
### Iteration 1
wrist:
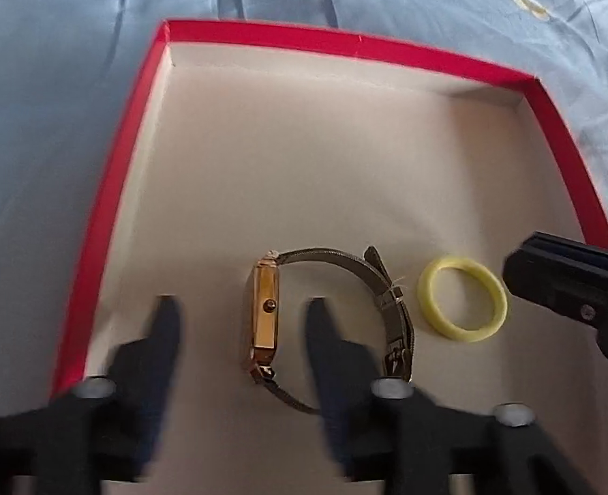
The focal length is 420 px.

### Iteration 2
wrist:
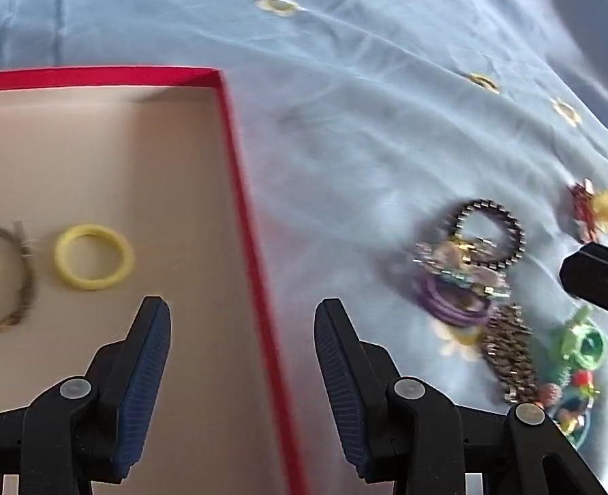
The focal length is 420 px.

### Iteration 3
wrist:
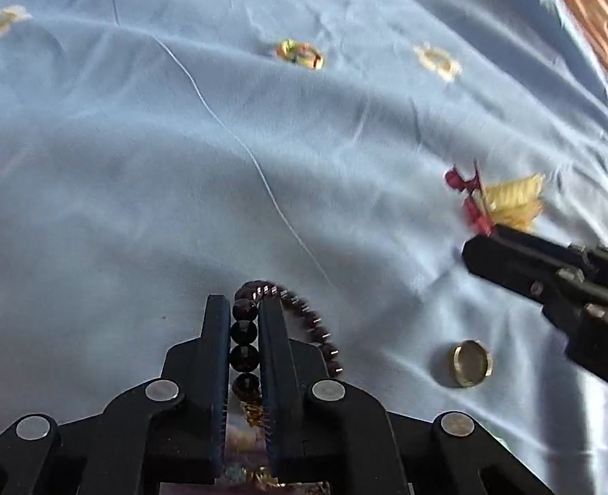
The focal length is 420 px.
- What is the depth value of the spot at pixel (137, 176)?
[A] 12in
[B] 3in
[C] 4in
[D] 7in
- [D]
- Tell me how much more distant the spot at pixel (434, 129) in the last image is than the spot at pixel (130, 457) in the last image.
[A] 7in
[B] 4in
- [A]
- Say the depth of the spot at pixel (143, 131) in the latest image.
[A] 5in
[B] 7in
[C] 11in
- [B]
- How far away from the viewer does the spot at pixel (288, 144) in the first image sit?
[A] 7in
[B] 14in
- [A]
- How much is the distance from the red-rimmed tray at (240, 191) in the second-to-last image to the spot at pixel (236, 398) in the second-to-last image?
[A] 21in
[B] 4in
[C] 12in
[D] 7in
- [B]
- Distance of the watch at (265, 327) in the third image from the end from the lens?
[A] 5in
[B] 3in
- [A]
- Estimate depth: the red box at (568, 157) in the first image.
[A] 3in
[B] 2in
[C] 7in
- [C]
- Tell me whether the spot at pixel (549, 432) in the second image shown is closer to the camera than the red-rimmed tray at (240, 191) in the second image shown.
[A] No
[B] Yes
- [B]
